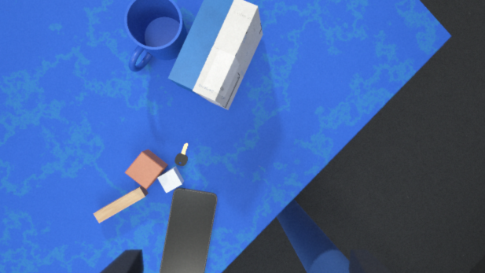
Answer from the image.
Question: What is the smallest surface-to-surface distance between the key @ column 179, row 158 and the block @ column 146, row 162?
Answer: 1.2 cm

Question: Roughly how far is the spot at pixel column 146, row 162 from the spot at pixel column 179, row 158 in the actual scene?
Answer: 6.0 cm

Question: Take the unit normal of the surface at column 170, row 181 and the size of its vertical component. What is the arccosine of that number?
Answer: 0°

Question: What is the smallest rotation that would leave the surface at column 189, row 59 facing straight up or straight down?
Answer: 0°

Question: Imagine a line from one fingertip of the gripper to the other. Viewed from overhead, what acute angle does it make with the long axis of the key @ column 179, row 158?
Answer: 70°

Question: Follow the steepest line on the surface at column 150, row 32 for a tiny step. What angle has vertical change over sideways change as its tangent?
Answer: 1°

